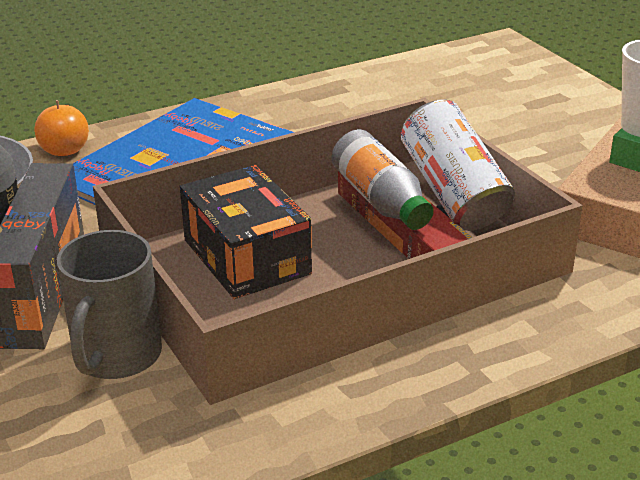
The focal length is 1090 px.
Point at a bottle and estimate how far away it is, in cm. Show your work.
Location: (381, 179)
Edge pixels: (366, 199), (401, 163)
Size in the image = √((401 − 366)² + (199 − 163)²) = 50 px
Physical size ≈ 4.8 cm
Distance from the camera = focal length × physical size ÷ size in the image = 1090 × 4.8 ÷ 50 = 104.6 cm
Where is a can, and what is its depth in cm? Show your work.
Location: (457, 165)
Edge pixels: (418, 109), (493, 221)
Size in the image = √((493 − 418)² + (221 − 109)²) = 135 px
Physical size ≈ 13.2 cm
Distance from the camera = focal length × physical size ÷ size in the image = 1090 × 13.2 ÷ 135 = 106.6 cm
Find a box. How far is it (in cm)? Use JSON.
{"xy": [35, 253], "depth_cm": 91.8}
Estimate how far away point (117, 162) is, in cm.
120.7
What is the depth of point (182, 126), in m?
1.278
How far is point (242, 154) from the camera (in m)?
1.098
